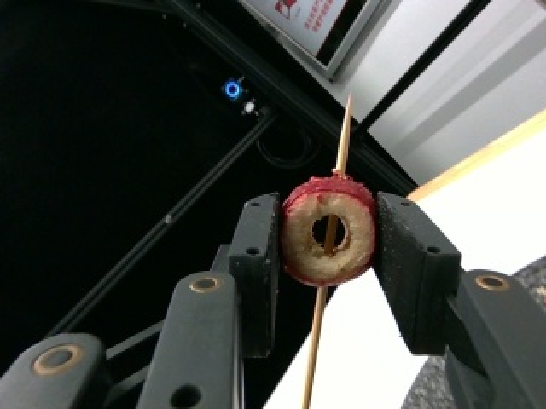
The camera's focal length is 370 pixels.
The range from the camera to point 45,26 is 1.44 metres.
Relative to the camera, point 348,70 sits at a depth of 1.65 metres.
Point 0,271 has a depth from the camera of 1.15 metres.
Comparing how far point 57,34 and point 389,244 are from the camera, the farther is point 57,34.
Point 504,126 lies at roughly 1.37 metres from the camera.
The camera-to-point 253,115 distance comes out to 1.63 metres.
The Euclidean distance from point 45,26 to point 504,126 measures 1.79 metres.
